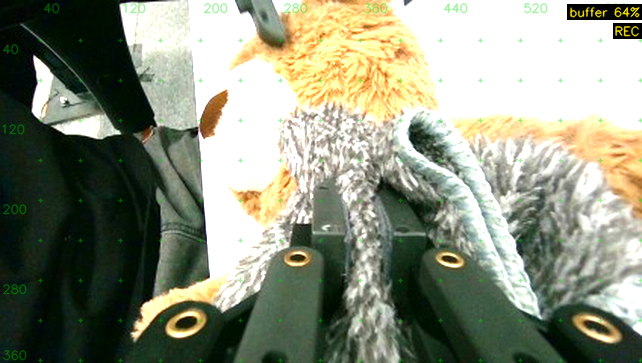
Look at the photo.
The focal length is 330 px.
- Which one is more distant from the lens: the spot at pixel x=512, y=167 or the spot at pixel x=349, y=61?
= spot at pixel x=349, y=61
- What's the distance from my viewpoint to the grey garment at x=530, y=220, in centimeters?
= 8.9
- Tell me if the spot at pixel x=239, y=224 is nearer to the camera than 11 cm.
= No
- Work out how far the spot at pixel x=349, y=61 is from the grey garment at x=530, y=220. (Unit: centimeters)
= 9.9
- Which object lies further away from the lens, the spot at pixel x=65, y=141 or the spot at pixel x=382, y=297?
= spot at pixel x=65, y=141
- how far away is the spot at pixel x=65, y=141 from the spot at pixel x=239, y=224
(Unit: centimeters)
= 24.9
